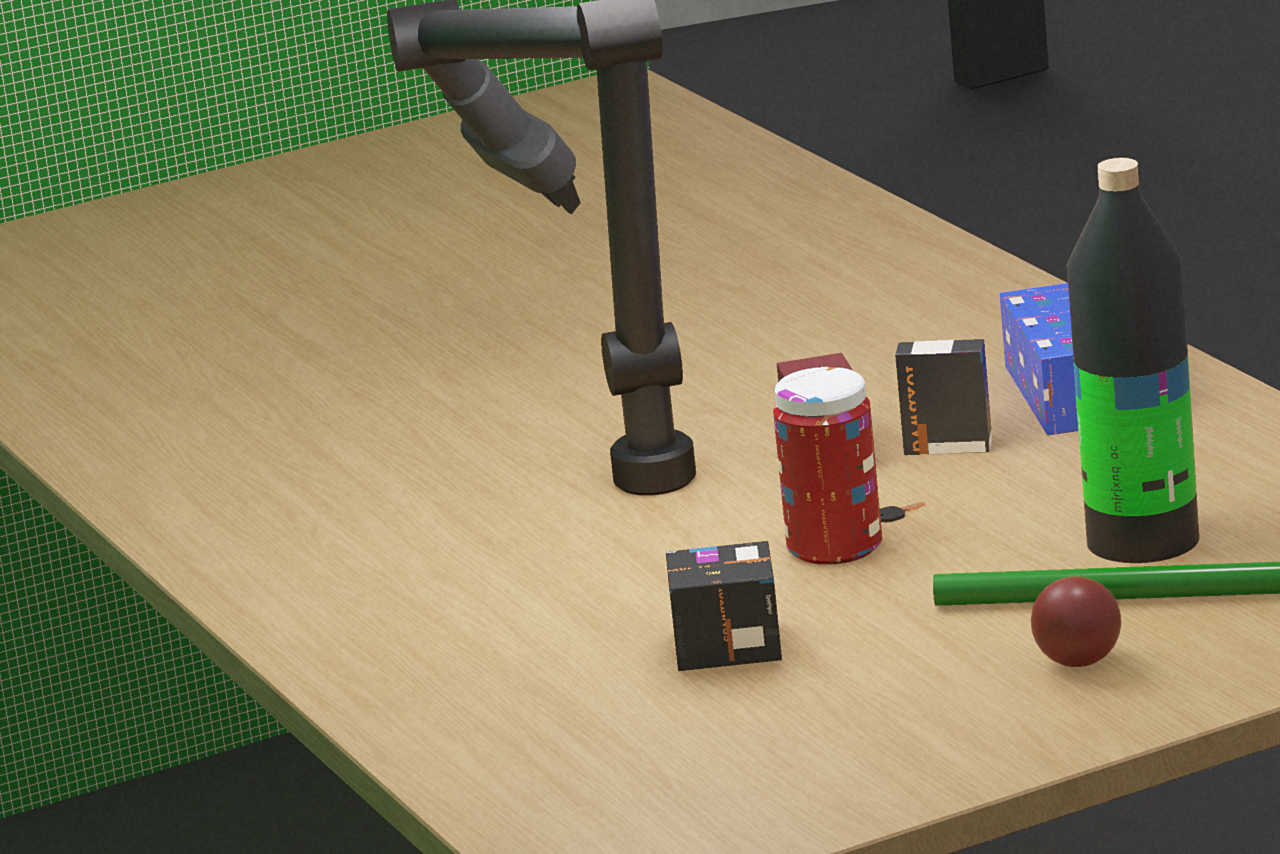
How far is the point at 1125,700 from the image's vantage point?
338.9cm

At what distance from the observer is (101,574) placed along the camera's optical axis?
4.824 meters

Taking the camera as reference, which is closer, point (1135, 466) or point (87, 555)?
point (1135, 466)

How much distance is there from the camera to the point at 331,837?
15.538 ft

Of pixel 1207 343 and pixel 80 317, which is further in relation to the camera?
pixel 1207 343

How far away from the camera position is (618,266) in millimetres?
3757

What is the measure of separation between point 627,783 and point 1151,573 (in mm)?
462

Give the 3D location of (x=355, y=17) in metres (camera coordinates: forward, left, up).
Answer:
(4.767, 0.290, 0.418)

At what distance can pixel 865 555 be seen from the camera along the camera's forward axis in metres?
3.673

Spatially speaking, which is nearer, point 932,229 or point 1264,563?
point 1264,563

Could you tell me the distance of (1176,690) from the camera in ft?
11.141

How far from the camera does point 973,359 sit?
12.526ft

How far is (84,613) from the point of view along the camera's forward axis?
482.9 cm

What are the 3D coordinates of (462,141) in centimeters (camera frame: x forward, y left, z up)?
(475.1, 18.1, 29.0)

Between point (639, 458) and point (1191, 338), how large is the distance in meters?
2.067

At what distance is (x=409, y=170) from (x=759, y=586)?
1.291 m

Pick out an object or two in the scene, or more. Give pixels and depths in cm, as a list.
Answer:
- jar (827,466): 363.1 cm

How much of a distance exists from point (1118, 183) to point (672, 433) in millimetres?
497
